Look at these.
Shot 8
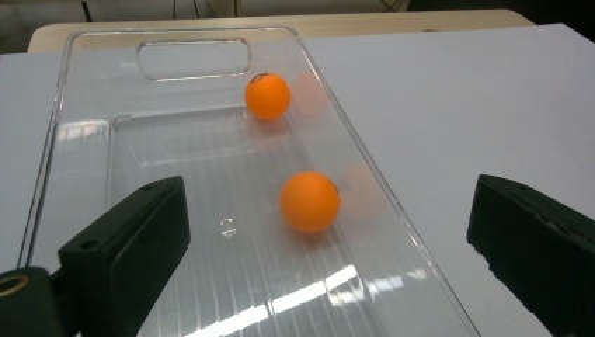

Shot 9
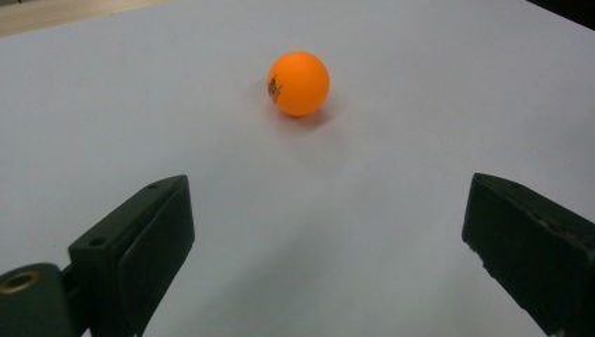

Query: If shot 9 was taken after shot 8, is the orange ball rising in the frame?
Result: yes
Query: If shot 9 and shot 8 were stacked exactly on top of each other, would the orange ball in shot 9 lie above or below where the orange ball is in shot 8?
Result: above
